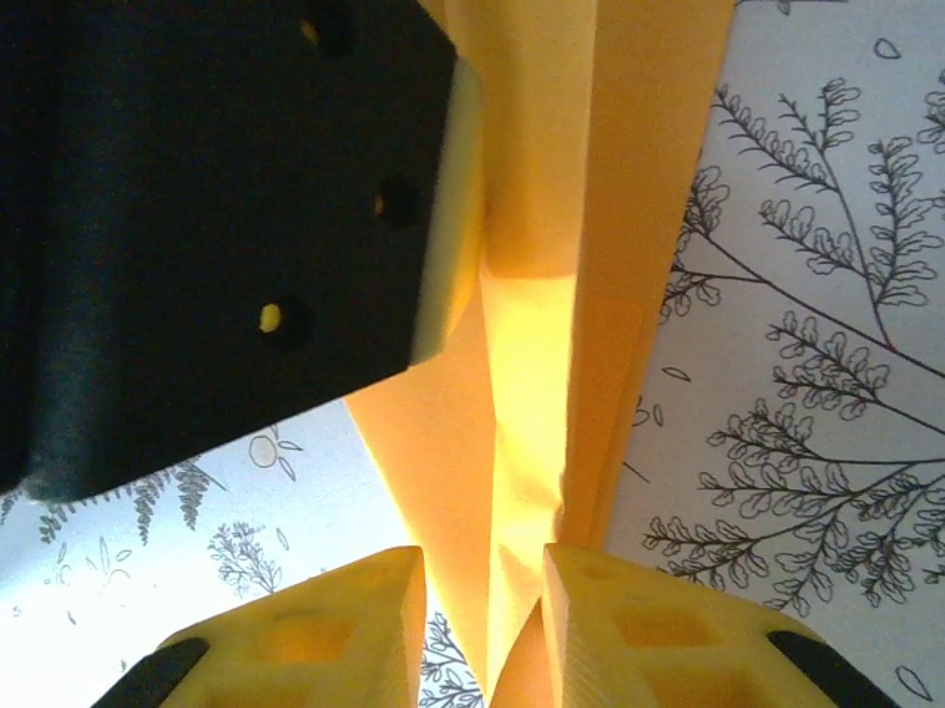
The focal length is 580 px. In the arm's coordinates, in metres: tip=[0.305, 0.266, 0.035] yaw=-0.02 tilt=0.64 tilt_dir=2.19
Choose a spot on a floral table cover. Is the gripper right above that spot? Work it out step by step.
Floral table cover: at (798, 295)
Spot straight below the gripper: (512, 552)
Gap right in the picture ≈ 0.048 m
Gap up in the picture ≈ 0.045 m
Picture right, in the arm's axes = (cos(yaw), sin(yaw)) = (cos(-0.02), sin(-0.02)) = (1.000, -0.020)
Picture up, in the arm's axes = (-sin(yaw), cos(yaw)) = (0.020, 1.000)
Move = gap right * picture right + gap up * picture up = 0.048 * (1.000, -0.020) + 0.045 * (0.020, 1.000) = (0.049, 0.044) m
Goal = tip + move = (0.305, 0.266) + (0.049, 0.044) = (0.354, 0.310) m
Distance to move = sqrt(0.049^2 + 0.044^2) = 0.066 m
Lined up (within 0.02 m)? 0.066 >= 0.02, so no
